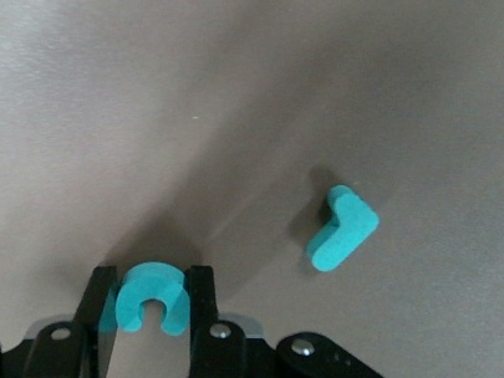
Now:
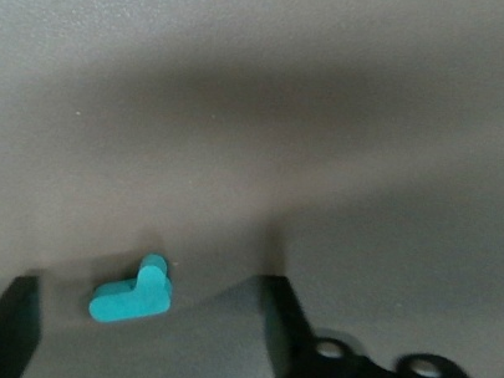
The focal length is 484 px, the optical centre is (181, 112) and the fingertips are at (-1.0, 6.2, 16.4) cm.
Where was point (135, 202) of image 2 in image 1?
[295, 149]
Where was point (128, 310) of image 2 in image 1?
[347, 245]
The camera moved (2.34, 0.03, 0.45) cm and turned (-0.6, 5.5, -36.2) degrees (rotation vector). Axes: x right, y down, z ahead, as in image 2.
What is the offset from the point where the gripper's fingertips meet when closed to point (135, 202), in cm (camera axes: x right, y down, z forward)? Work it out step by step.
Match in image 1: (295, 149)
Lens distortion: small
Without the rotation = (295, 149) rotated by (0.6, -5.5, 36.2) degrees = (208, 189)
Disparity in x = 208 − 135 = 73 px
Pixels from centre = 208 − 181 = 27 px
Depth = (focal length × move right − pixels from centre × move ahead) ÷ disparity = (484 × 2.34 − 27 × 0.45) ÷ 73 = (1132.56 − 12.15) ÷ 73 = 1120.41 ÷ 73 = 15.3 cm
Right of the camera = (x − centre x) × depth ÷ focal length = (135 − 181) × 15.3 ÷ 484 = -1.5 cm
Down from the camera = (y − centre y) × depth ÷ focal length = (202 − 112) × 15.3 ÷ 484 = 2.8 cm
Offset = (right, down, depth) − fingertips = (-1.5, 2.8, 15.3) − (-1.0, 6.2, 16.4) = (-0.5, -3.4, -1.1) cm
Is that point where the fingertips would close? no
